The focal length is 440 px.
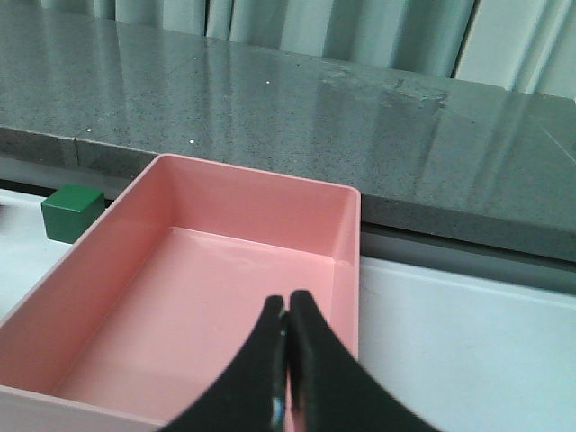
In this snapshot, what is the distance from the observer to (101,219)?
400mm

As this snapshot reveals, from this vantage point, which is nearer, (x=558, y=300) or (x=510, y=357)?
(x=510, y=357)

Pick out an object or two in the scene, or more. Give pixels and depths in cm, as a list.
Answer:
- pink bin (225, 270): 50.8 cm

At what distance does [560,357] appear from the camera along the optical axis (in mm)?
473

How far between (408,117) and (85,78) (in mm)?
543

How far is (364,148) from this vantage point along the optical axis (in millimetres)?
636

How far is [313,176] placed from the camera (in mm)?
541

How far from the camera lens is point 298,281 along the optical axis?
20.12 inches

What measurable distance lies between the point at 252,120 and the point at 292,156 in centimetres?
12.4

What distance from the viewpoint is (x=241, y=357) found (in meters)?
0.082

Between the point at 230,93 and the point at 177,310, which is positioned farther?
the point at 230,93

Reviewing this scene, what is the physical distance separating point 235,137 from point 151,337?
0.966 ft

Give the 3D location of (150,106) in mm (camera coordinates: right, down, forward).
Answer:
(-198, -146, 656)

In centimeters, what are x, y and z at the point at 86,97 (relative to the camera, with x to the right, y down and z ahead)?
(-29.0, -15.8, 65.3)

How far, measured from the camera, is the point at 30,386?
0.329 meters

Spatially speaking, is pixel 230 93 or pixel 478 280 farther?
pixel 230 93

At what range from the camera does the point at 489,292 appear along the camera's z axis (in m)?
0.549

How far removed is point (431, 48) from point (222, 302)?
86.7 centimetres
